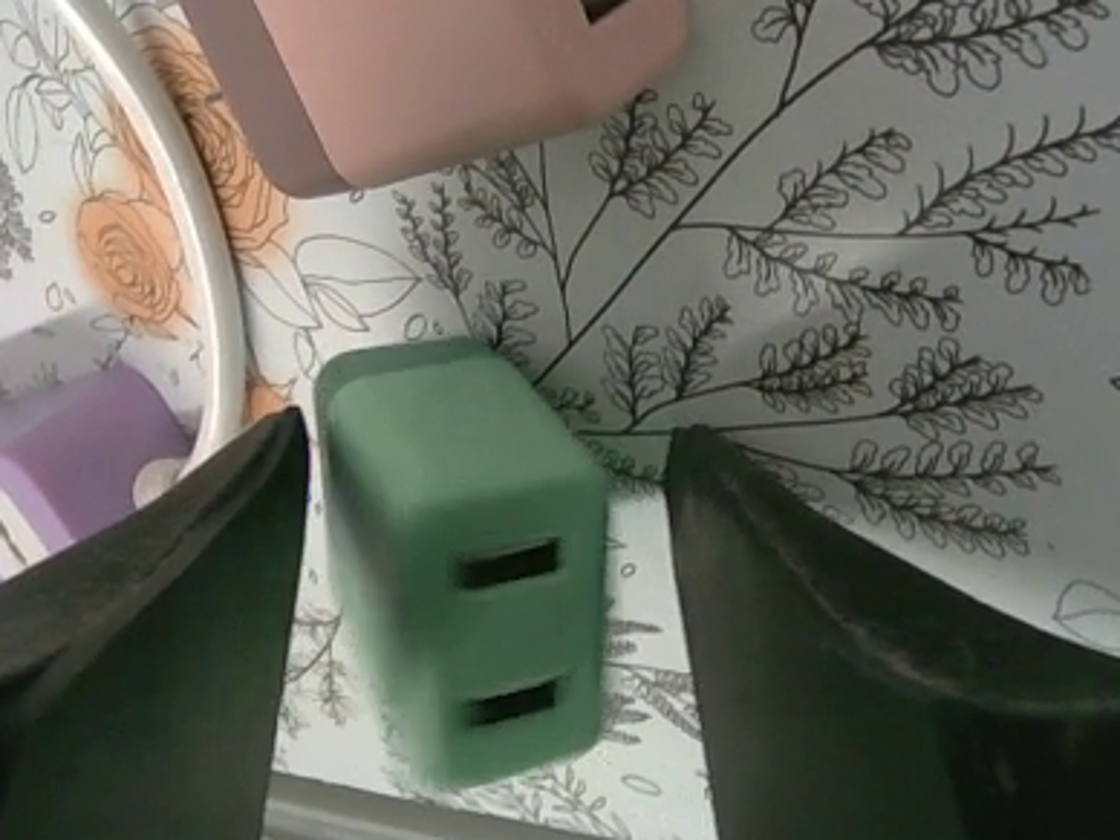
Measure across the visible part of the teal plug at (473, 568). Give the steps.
Physical size: about 5.7 cm
Edge pixels: (450, 342), (496, 778)
Size in the image = sqrt((496 - 450)^2 + (778 - 342)^2) = 438 px
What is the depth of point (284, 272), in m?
0.182
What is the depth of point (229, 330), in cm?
19.3
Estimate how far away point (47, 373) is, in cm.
25.4
